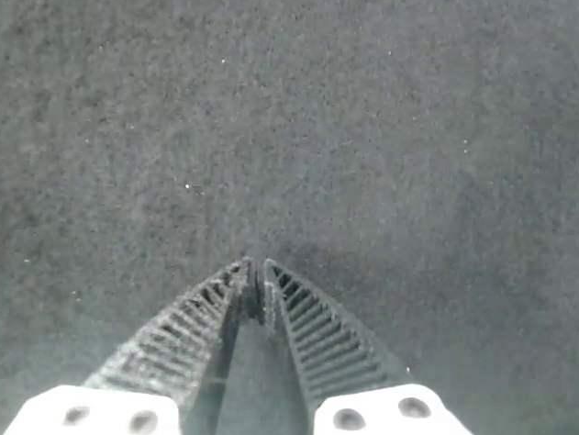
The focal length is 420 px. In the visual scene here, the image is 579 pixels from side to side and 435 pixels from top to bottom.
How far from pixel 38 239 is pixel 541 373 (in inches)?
7.08

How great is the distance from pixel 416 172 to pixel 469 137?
0.076 feet

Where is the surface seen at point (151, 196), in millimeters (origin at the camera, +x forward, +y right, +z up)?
(142, -47, 7)

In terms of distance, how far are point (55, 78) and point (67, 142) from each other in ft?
0.077

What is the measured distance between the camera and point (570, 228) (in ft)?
0.494

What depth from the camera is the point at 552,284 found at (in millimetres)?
150

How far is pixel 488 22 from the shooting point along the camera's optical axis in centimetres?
15.4

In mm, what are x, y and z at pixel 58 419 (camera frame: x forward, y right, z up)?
(72, -40, -35)

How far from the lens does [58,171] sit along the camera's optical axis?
5.56 inches

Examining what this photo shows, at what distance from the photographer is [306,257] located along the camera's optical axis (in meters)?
0.145

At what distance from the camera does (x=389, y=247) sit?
5.81 inches

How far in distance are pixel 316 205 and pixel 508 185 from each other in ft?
0.226

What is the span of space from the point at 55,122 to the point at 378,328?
0.434 feet

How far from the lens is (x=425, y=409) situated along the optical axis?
77 millimetres

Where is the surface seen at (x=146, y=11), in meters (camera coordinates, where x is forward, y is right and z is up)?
(0.147, -0.051, 0.073)

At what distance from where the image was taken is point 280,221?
0.145m

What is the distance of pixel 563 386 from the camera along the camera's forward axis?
15.0 cm

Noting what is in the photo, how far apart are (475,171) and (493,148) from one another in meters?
0.011
